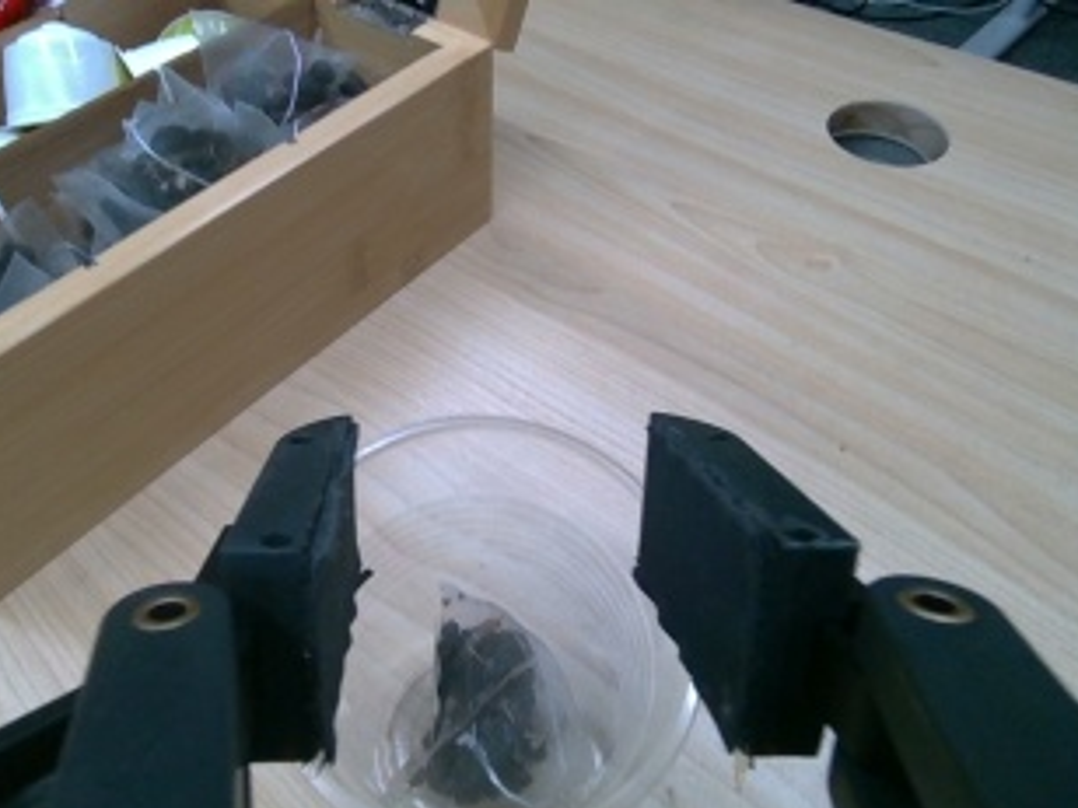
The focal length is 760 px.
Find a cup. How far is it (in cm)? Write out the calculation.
Position in the image: (64, 71)
Opposite edges: (5, 94), (104, 42)
Apparent span = sqrt((104 - 5)^2 + (94 - 42)^2) = 112 px
Actual span: about 3.9 cm
Distance from the camera = focal length * actual span / apparent span = 760 * 3.9 / 112 = 26.5 cm
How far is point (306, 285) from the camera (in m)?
0.251
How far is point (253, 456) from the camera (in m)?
0.249
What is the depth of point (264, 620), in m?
0.072
